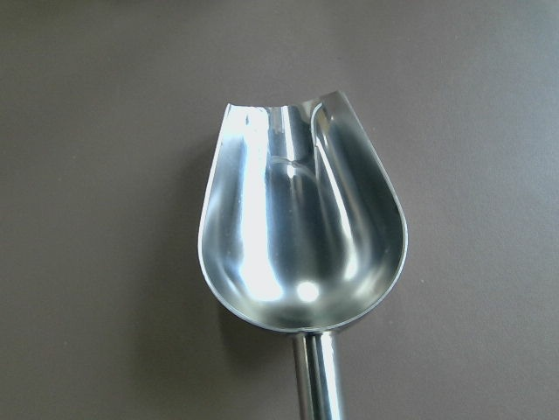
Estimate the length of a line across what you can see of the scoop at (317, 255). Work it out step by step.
Actual span ≈ 9.7 cm
Opposite edges: (199, 255), (404, 255)
Span in the image = 404 − 199 = 205 px
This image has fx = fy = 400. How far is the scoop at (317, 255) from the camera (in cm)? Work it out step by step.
Depth = focal length × actual span ÷ span in the image = 400 × 9.7 ÷ 205 = 18.9 cm
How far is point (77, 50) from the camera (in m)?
0.29
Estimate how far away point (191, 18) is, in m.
0.29
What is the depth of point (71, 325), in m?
0.22
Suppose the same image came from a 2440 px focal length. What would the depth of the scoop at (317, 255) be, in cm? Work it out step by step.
Depth = focal length × actual span ÷ span in the image = 2440 × 9.7 ÷ 205 = 115.5 cm
